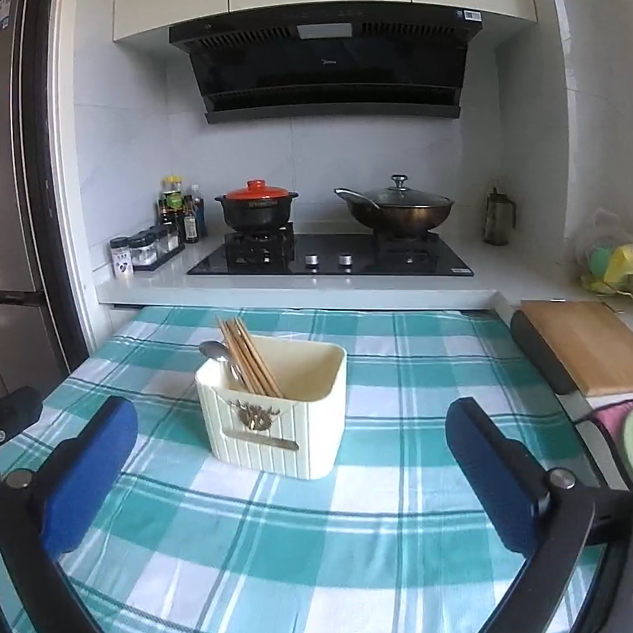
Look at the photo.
Relative to the box at (291, 436), the wooden cutting board at (599, 351) is on the right in the image.
Sliding the red-lidded pot at (261, 205) over to the box at (291, 436) would move it in the image in this vertical direction: down.
Moving the wooden cutting board at (599, 351) over to the red-lidded pot at (261, 205) requires a horizontal shift in the frame to the left.
The vertical direction in the picture that takes the wooden cutting board at (599, 351) to the red-lidded pot at (261, 205) is up.
the depth move for the red-lidded pot at (261, 205) to reach the wooden cutting board at (599, 351), relative to the camera, is closer
